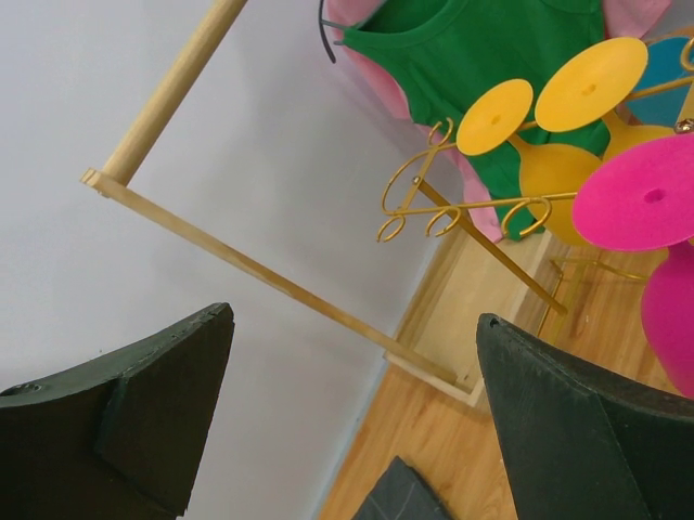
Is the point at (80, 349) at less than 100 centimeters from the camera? yes
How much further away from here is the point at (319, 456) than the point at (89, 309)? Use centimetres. 19.7 centimeters
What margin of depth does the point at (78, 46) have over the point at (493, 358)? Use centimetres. 46.8 centimeters
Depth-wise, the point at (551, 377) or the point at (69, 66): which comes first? the point at (551, 377)
